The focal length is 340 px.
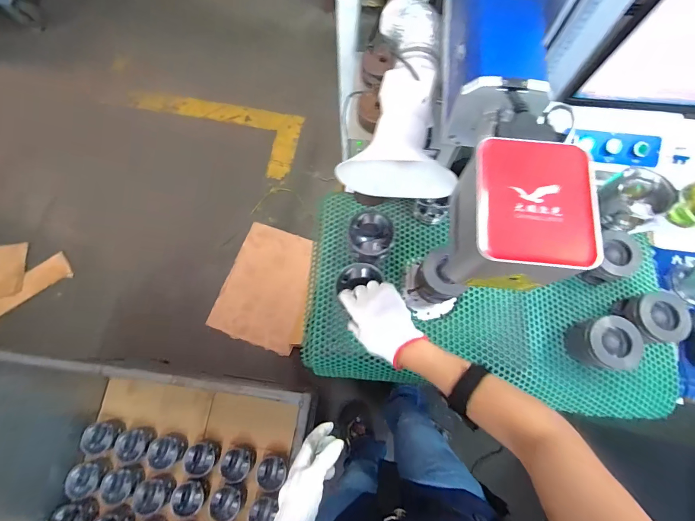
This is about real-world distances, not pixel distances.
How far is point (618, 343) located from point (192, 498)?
1173mm

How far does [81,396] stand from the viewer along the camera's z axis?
38.74 inches

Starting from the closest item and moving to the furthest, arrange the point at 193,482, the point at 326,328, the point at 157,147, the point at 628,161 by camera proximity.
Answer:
the point at 326,328 → the point at 628,161 → the point at 193,482 → the point at 157,147

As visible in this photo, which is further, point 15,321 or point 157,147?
point 157,147

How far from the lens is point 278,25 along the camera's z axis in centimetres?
205.1

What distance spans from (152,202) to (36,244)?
50.3 centimetres

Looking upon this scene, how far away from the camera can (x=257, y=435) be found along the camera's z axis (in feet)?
3.717

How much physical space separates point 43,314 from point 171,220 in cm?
65.3

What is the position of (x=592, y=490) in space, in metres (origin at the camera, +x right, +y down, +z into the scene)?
(0.220, 0.206, 0.303)

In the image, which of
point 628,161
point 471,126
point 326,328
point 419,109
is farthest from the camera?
point 628,161

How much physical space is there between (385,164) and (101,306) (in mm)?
1612

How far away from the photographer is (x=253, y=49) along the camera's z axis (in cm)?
209.2

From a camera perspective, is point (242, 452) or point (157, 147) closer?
point (242, 452)

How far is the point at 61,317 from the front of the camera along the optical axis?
1518 millimetres

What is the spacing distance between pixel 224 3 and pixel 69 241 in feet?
5.219

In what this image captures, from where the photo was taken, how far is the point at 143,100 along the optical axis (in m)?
1.892

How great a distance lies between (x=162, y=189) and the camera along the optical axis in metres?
1.731

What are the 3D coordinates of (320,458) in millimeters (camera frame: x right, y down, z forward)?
(-38, 278, 482)

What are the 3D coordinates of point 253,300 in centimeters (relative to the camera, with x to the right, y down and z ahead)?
(-39.9, 16.9, 145.8)

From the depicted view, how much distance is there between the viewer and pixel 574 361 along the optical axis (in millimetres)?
651

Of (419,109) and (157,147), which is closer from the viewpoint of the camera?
(419,109)

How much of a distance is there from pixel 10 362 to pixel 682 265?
4.834 ft

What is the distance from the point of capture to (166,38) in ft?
6.471
